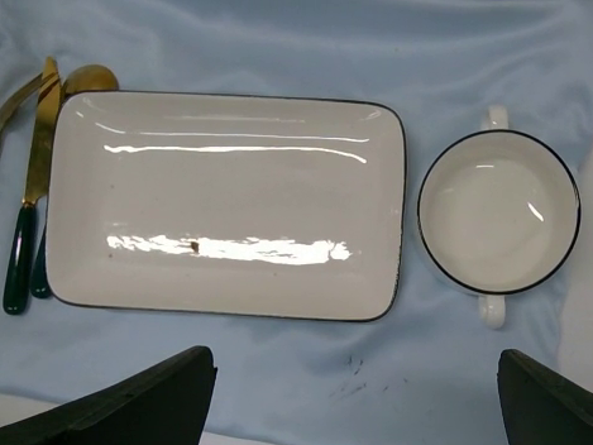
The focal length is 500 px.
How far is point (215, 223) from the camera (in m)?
0.362
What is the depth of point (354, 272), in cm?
35.1
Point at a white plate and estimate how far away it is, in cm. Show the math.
Pixel: (202, 204)
Edges: (50, 194), (401, 214)
Apparent size = √((401 − 50)² + (214 − 194)²) = 352 px
Real size ≈ 25.0 cm
Depth = focal length × real size ÷ apparent size = 500 × 25.0 ÷ 352 = 35.5 cm
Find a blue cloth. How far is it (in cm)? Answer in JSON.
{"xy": [393, 388], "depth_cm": 36.8}
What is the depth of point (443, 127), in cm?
36.5
